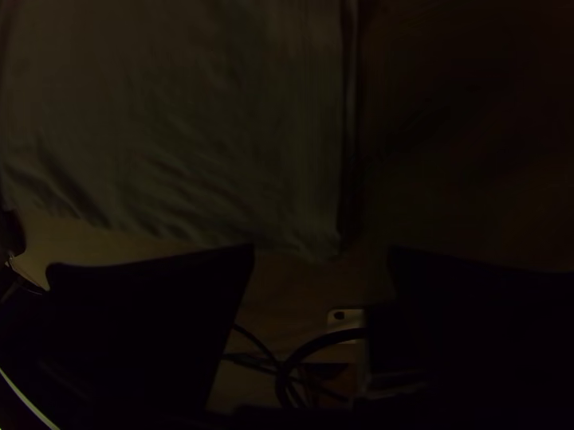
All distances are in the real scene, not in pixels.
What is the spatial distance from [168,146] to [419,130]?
12.5 cm

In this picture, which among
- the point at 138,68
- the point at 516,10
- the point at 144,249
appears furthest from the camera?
the point at 144,249

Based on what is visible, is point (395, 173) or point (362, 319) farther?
point (362, 319)

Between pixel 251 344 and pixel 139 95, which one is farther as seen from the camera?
pixel 251 344

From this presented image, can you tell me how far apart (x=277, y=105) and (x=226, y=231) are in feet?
0.263

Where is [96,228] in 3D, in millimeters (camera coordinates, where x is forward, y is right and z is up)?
(186, -158, -16)

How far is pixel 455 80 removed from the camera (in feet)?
0.301

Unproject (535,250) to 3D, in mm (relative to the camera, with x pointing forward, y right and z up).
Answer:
(140, 181, -34)

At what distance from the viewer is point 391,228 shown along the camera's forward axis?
0.143 metres

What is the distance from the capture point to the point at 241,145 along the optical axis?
126 millimetres

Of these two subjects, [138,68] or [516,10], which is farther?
[138,68]

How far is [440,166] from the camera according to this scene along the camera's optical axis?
0.385 feet

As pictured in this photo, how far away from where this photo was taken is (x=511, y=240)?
0.450ft

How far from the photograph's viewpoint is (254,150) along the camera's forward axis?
12.7 cm

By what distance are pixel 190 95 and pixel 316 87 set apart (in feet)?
0.195

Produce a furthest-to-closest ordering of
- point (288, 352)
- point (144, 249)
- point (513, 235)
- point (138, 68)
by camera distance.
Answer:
point (288, 352)
point (144, 249)
point (513, 235)
point (138, 68)

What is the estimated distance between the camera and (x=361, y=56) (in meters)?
0.094

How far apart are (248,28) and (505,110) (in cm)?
12.6

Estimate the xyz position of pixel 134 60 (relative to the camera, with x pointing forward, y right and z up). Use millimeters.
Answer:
(106, -80, 73)

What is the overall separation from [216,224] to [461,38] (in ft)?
0.522

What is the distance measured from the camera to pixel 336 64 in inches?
3.85

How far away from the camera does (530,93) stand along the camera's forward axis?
0.276ft

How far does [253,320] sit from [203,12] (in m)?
0.213
